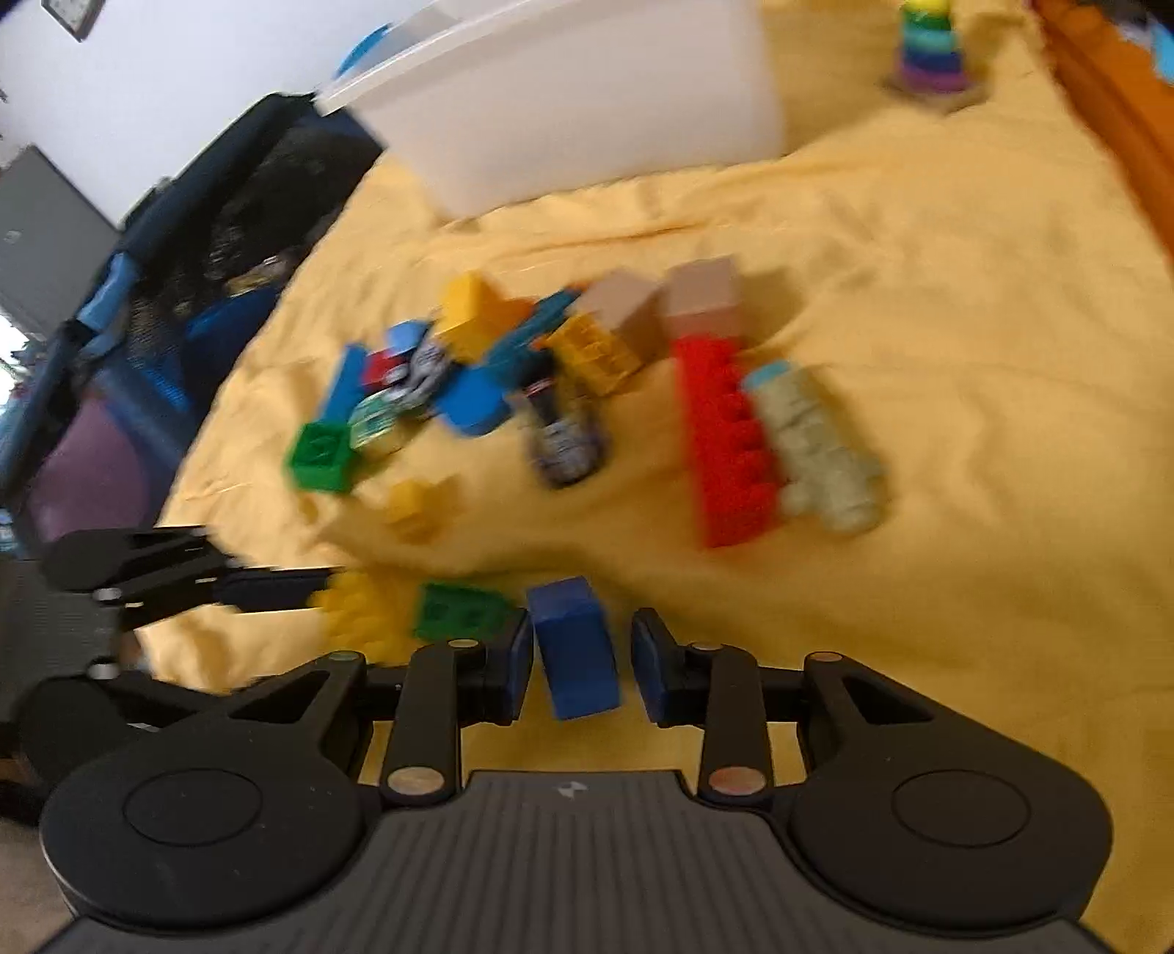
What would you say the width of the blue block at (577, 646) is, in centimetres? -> 1.8
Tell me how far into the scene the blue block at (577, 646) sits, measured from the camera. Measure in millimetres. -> 132
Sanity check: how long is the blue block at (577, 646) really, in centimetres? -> 3.7
